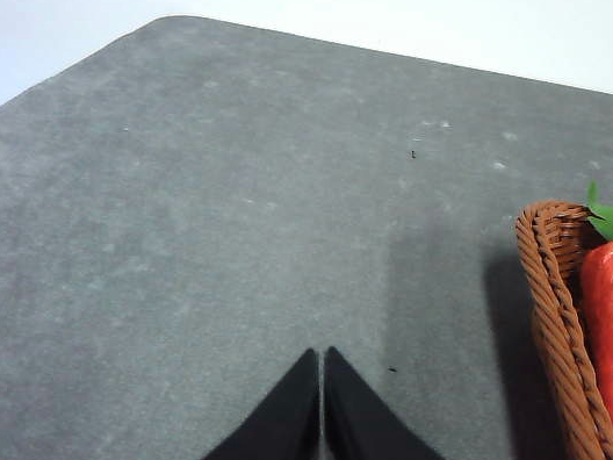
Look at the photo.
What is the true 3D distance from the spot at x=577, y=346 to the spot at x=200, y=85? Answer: approx. 0.446 metres
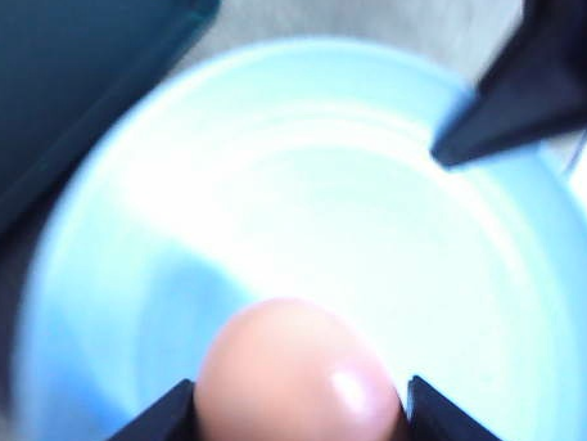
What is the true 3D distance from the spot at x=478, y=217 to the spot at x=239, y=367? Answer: approx. 0.155 metres
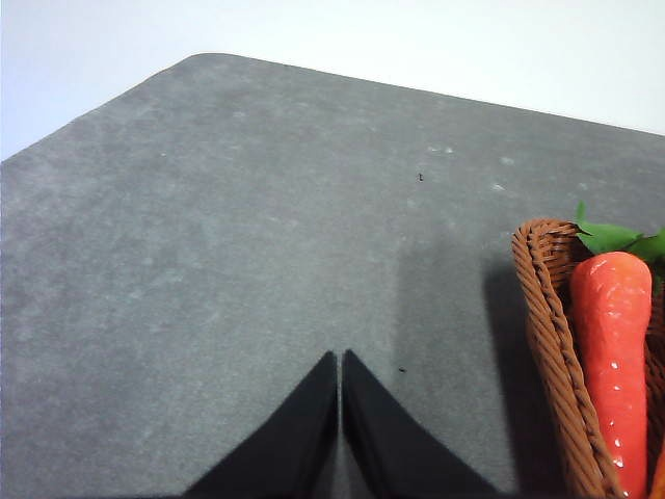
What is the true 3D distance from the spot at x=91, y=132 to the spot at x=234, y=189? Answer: approx. 0.167 metres
